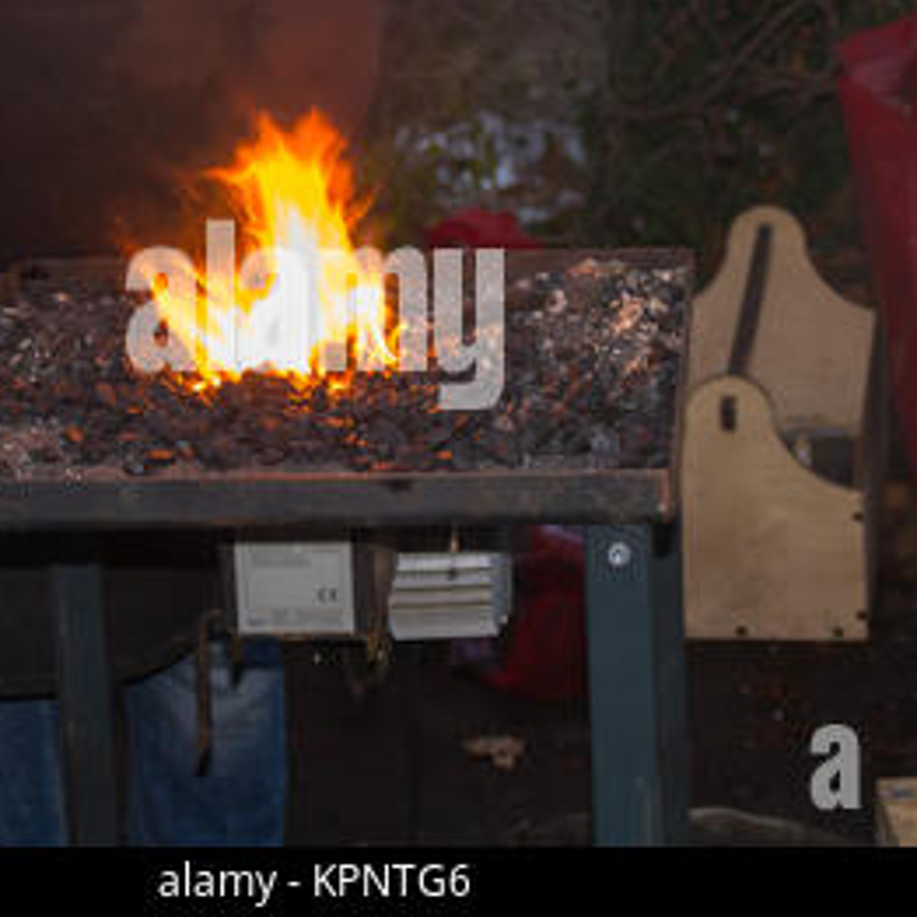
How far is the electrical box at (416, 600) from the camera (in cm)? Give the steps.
Edges: (234, 589), (510, 594)
Actual span ~ 32.8 cm
Span in the image = sqrt((510 - 234)**2 + (594 - 589)**2) = 276 px
Focal length ~ 1930 px
Distance = focal length * actual span / span in the image = 1930 * 32.8 / 276 = 229.4 cm
